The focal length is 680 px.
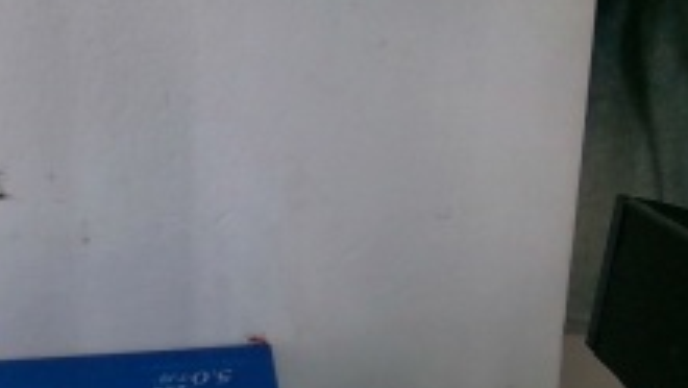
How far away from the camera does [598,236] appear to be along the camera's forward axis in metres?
0.463

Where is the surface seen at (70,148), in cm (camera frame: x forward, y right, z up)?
(28.2, -11.9, 2.0)

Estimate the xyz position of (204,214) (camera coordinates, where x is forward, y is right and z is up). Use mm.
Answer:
(301, -63, -9)

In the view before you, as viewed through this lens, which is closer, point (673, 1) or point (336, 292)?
point (336, 292)

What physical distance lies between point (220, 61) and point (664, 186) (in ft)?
1.018

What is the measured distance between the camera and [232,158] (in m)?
0.297

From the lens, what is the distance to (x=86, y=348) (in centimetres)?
30.6

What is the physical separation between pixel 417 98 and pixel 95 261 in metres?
0.161

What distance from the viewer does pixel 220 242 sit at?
0.305 meters

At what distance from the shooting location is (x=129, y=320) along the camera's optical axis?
0.307m

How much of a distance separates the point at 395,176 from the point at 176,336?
12.6 centimetres

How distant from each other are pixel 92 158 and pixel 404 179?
140mm

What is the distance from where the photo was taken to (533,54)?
1.023ft

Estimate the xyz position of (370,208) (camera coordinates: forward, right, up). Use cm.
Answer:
(31.5, 1.1, -0.7)

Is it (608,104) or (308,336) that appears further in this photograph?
(608,104)

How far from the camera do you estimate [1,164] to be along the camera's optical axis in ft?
0.910

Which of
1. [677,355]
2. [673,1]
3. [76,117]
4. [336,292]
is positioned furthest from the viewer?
[673,1]

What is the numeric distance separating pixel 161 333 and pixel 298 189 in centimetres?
9.4

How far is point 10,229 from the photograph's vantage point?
285 mm

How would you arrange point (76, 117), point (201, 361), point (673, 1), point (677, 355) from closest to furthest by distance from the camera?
point (677, 355), point (76, 117), point (201, 361), point (673, 1)

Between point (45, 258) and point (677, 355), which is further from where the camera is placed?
point (45, 258)

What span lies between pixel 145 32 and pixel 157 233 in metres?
0.088

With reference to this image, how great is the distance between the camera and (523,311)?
34.4cm
